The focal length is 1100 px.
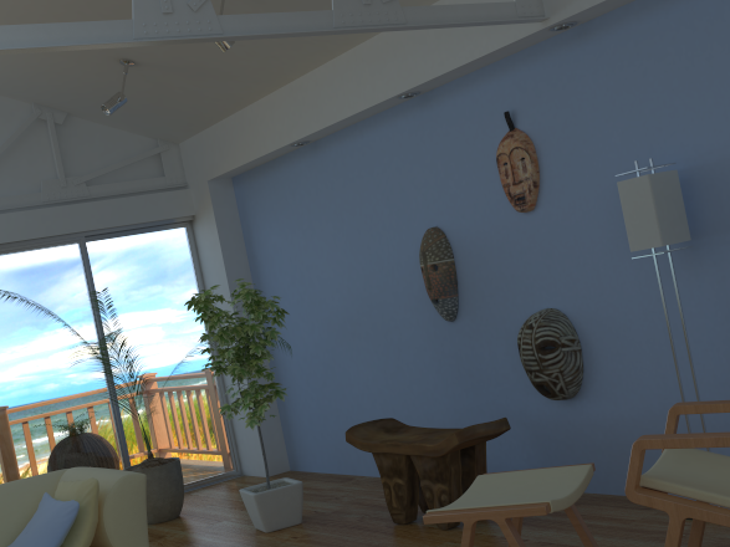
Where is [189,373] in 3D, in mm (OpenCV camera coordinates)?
(-1314, 750, 8181)

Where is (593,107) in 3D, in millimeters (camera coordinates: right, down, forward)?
(1037, -753, 5108)

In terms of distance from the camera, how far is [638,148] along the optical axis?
16.2 ft

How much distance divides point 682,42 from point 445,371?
7.89 feet

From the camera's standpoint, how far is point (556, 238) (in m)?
5.43

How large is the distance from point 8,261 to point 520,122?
3839 millimetres

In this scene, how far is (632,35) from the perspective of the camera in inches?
191

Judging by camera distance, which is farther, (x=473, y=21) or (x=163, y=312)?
(x=163, y=312)

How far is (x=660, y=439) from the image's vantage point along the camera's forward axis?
3.39 m

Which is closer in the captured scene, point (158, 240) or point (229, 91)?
point (229, 91)

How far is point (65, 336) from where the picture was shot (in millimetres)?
7647

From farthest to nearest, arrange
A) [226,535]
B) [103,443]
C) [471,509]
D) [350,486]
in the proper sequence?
[103,443] → [350,486] → [226,535] → [471,509]

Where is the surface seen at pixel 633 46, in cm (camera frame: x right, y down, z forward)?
(116, -98, 487)

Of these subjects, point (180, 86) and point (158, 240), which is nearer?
point (180, 86)

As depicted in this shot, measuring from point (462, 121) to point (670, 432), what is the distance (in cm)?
244

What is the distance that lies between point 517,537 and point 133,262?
5011 mm

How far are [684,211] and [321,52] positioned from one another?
2504 mm

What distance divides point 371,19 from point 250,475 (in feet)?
15.0

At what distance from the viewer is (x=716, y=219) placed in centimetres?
465

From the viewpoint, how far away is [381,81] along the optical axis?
239 inches

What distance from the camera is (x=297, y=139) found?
270 inches

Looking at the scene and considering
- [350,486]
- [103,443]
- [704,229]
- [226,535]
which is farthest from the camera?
[103,443]

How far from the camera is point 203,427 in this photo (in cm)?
819
